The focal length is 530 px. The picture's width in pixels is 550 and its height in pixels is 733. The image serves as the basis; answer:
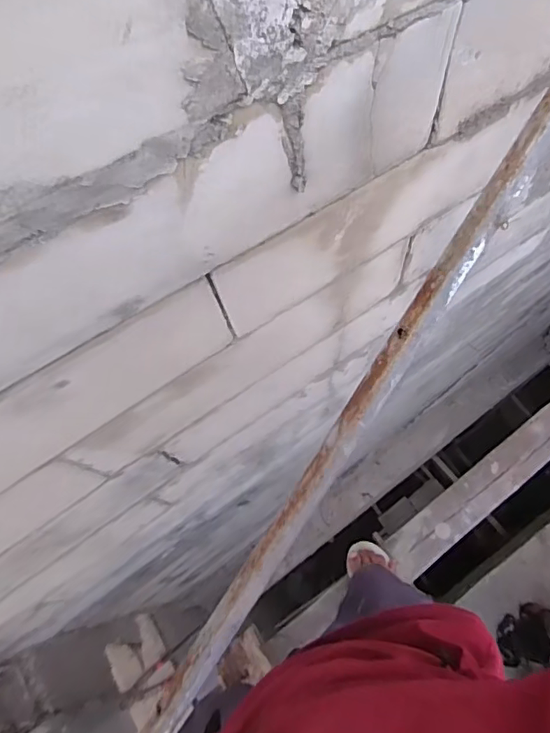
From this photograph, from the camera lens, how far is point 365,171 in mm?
595

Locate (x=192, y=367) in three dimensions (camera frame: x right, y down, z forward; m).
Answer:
(-0.107, -0.006, 0.766)

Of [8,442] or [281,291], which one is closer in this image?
[8,442]

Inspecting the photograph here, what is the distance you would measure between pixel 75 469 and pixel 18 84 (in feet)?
2.052

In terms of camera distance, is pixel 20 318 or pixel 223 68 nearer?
pixel 223 68

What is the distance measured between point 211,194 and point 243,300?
8.96 inches

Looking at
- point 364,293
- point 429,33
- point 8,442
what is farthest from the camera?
point 364,293

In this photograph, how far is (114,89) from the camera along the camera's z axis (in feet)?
1.100

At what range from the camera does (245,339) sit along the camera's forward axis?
79.5cm

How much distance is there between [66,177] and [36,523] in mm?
662

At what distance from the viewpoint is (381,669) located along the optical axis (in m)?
0.422

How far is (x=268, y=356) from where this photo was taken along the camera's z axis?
899 mm

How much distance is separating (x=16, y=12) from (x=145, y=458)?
768 mm

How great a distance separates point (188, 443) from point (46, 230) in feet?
2.179

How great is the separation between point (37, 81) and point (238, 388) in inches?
26.36

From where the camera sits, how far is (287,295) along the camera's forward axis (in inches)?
29.54

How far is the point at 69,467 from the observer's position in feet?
2.681

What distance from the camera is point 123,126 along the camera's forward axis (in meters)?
0.362

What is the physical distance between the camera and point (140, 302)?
56.0 centimetres

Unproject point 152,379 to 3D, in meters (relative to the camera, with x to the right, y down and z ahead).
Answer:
(-0.154, 0.009, 0.733)

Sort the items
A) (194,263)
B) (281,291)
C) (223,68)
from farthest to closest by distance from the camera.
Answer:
(281,291)
(194,263)
(223,68)

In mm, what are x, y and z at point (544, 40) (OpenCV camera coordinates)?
(328, -399, 564)

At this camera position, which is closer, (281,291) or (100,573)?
(281,291)
